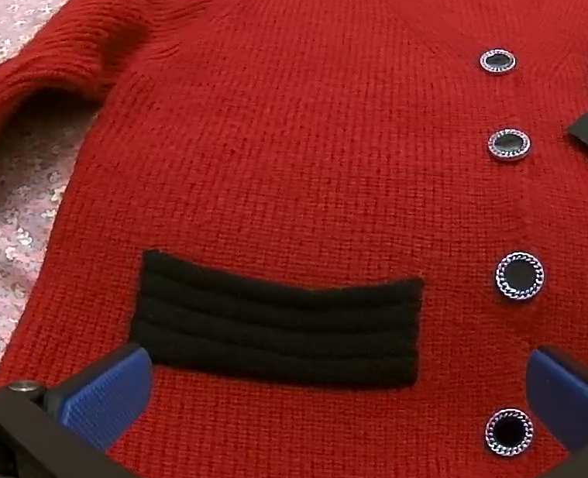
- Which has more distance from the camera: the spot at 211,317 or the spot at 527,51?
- It's the spot at 527,51.
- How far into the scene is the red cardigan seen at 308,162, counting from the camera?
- I'd say 272 mm.
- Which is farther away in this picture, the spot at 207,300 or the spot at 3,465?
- The spot at 207,300, I'd say.
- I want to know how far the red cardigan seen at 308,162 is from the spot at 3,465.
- Estimated: 209 mm.
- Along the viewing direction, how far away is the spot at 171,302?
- It's roughly 240 mm from the lens.
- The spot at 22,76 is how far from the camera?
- About 240 mm from the camera.
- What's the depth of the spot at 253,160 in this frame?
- I'd say 272 mm.
